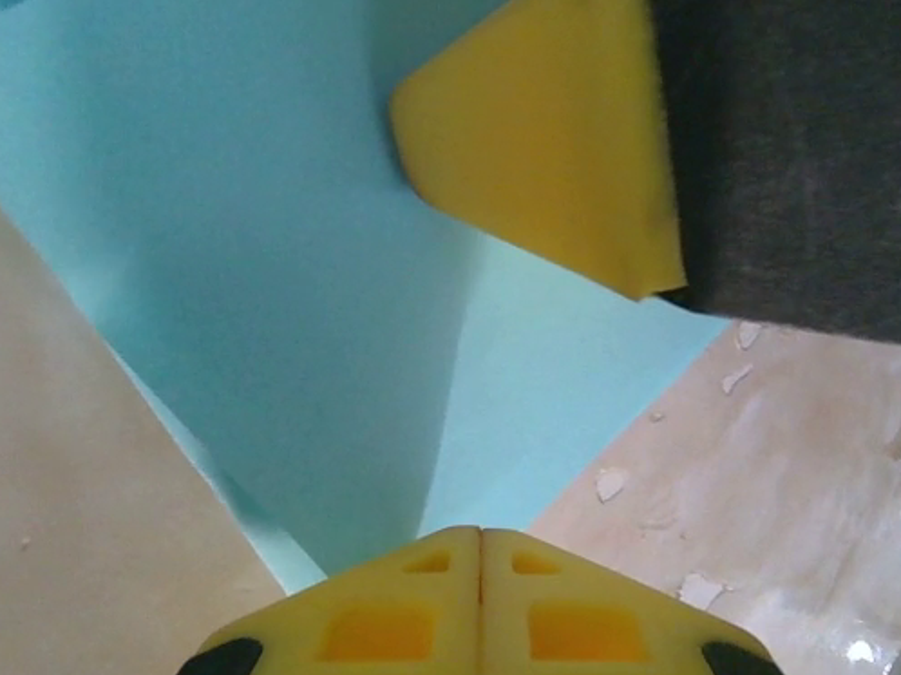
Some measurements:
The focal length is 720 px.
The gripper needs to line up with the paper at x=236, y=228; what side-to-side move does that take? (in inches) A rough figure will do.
I'd say 1in left.
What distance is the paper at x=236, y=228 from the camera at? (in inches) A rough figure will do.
Maybe 3in.
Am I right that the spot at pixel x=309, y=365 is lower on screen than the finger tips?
No.
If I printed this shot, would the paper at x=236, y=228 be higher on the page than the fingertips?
Yes.
